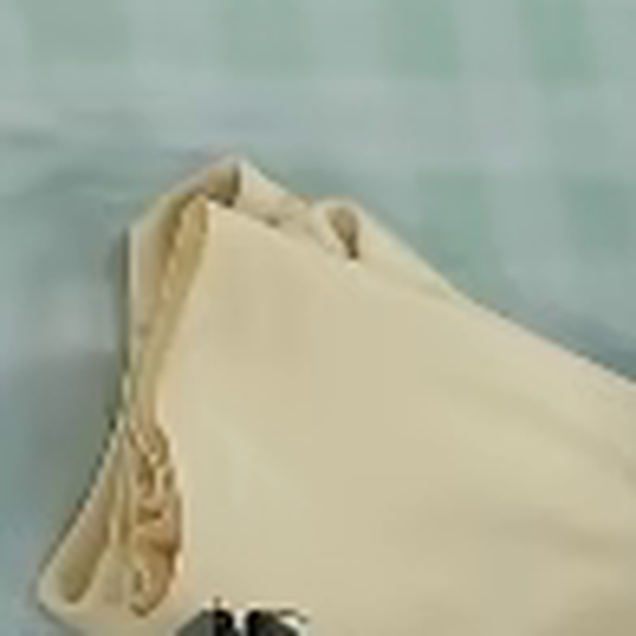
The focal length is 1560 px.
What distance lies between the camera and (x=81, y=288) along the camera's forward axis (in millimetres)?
509

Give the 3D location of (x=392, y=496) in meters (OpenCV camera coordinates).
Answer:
(0.025, 0.059, 0.512)

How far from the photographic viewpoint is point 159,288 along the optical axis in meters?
0.510

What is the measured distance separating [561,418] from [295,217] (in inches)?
4.54

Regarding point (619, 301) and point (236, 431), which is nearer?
point (236, 431)

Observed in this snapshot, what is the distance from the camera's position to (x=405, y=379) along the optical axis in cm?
52.1

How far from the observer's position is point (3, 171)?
50.4 cm

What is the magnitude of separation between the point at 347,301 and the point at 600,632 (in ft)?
0.478

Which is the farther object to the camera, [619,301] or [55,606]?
[619,301]

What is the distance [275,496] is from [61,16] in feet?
0.585

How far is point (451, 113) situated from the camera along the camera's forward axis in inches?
24.59

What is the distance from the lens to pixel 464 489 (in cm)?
52.3

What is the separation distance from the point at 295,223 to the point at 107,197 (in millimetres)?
66

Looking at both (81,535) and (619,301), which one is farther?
(619,301)

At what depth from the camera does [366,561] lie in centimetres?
50.3

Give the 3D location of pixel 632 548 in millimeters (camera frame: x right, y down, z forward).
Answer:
(110, 81, 545)

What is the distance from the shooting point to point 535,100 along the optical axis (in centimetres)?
65.4

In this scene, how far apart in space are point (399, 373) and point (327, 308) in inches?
1.30

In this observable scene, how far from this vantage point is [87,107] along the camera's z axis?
52.8 cm

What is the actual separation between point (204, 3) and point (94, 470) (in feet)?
0.589

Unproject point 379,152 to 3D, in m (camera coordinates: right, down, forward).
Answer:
(0.023, -0.063, 0.598)
